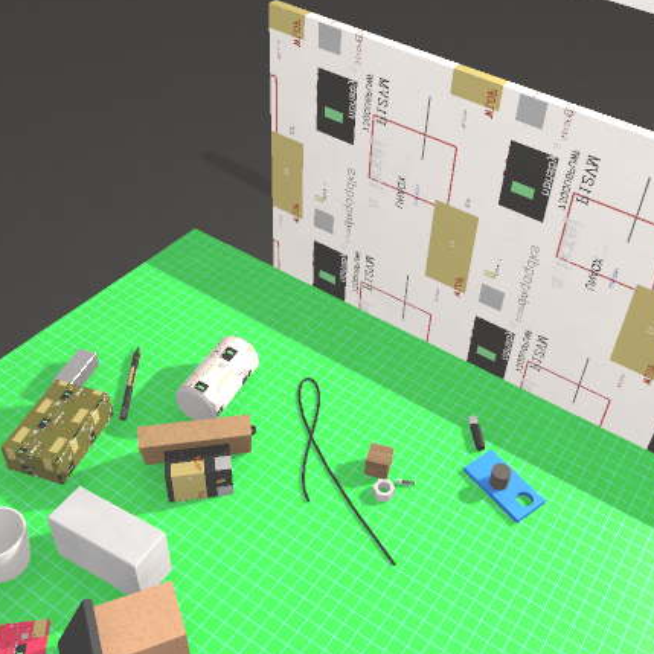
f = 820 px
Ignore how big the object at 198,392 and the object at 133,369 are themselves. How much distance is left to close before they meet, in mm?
71
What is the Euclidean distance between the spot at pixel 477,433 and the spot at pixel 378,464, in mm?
161
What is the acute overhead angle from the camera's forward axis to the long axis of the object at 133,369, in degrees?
2
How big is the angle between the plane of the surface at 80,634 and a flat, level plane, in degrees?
61
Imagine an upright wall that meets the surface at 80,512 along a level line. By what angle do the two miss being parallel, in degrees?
90
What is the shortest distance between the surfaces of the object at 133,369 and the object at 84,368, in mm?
47
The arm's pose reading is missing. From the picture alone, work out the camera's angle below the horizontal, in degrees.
43
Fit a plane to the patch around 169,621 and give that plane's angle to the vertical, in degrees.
90
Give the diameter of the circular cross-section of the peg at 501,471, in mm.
26
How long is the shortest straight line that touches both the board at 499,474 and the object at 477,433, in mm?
8
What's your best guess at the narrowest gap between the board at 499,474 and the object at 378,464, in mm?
99
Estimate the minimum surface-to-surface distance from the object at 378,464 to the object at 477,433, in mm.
121
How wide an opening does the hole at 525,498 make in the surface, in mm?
23
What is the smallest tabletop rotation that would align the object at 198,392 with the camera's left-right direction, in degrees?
64
